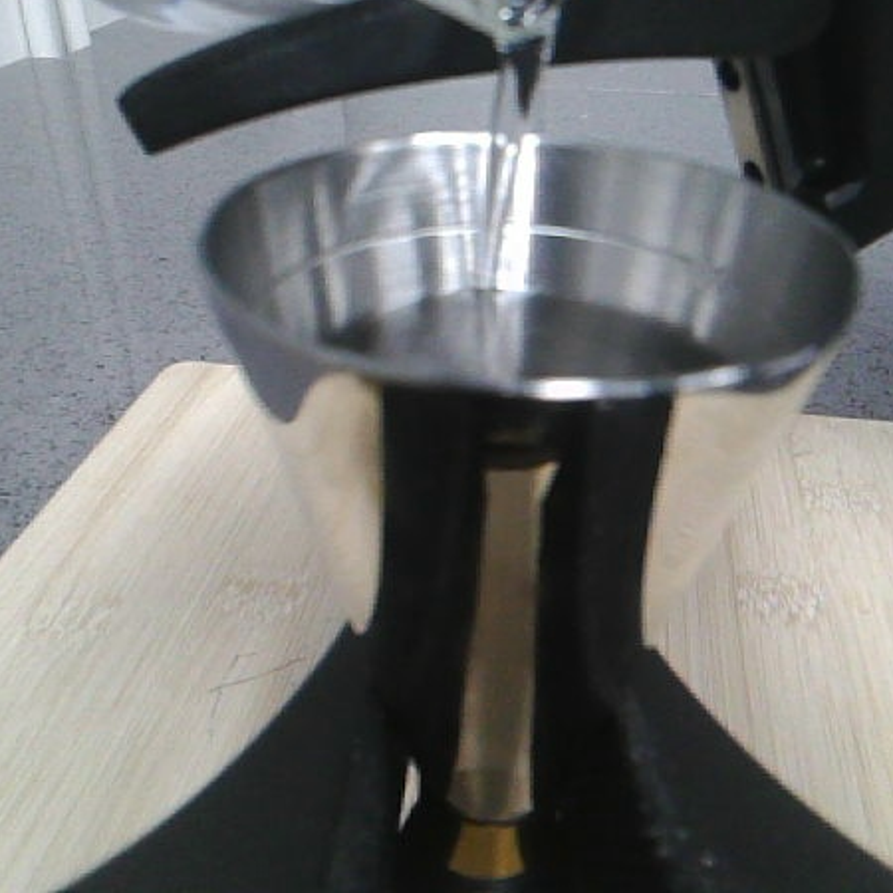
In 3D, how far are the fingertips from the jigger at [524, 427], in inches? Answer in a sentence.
The gap from the gripper tips to the jigger at [524, 427] is around 2.6 in.
